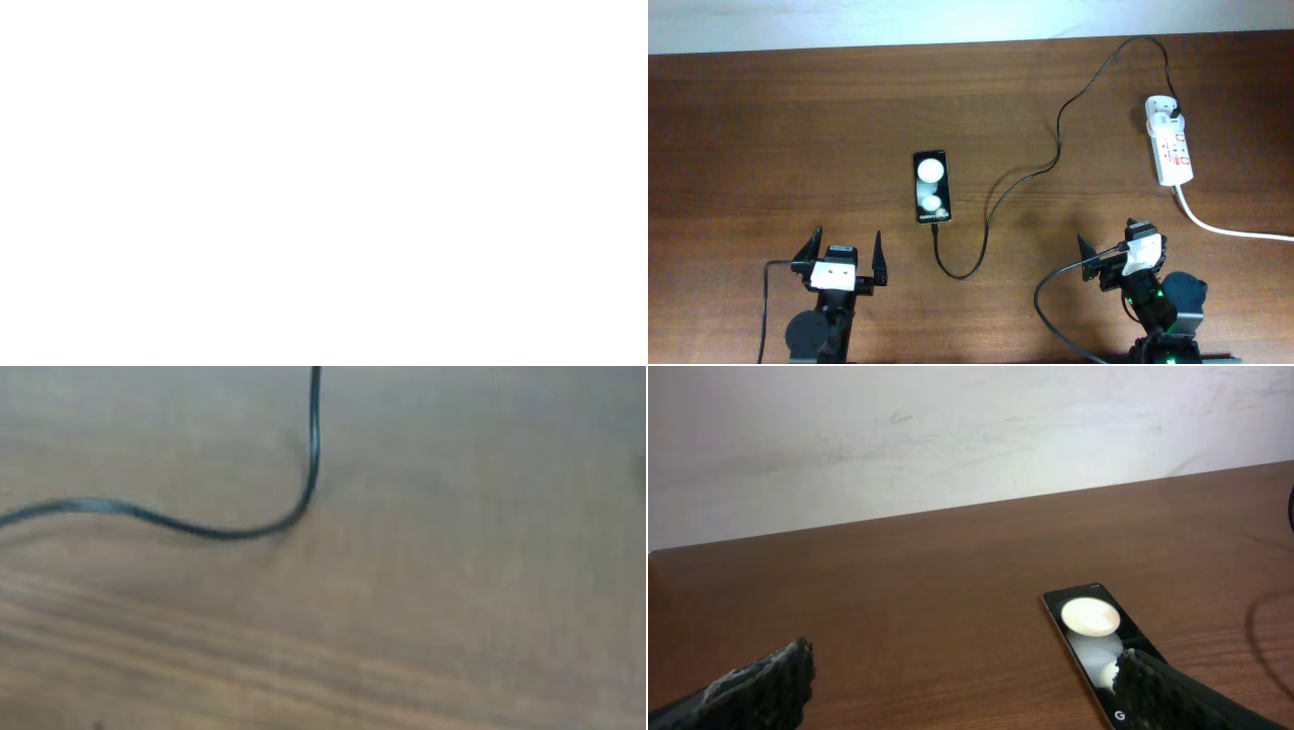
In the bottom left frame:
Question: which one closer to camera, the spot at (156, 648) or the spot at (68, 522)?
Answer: spot at (156, 648)

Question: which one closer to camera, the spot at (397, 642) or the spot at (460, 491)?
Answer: spot at (397, 642)

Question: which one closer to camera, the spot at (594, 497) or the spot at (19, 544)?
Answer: spot at (19, 544)

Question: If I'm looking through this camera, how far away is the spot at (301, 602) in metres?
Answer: 0.282

